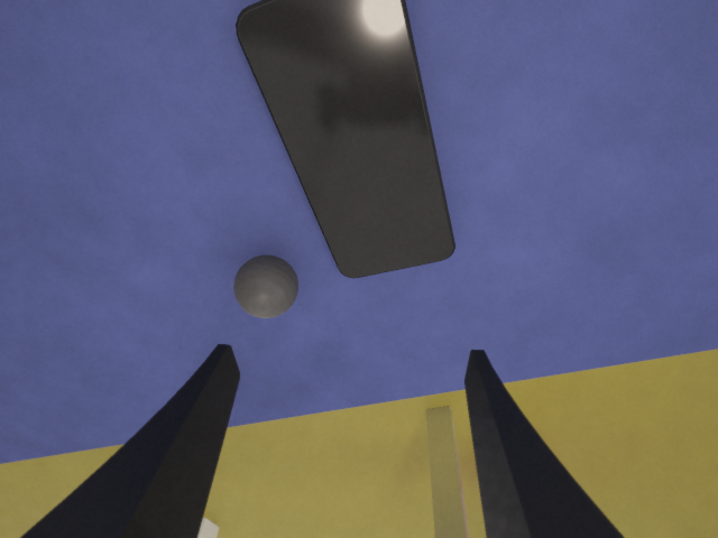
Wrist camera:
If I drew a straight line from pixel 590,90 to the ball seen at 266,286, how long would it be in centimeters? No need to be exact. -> 19 centimetres
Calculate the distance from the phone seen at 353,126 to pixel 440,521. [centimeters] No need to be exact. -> 148 centimetres
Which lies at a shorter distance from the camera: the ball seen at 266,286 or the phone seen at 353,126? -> the phone
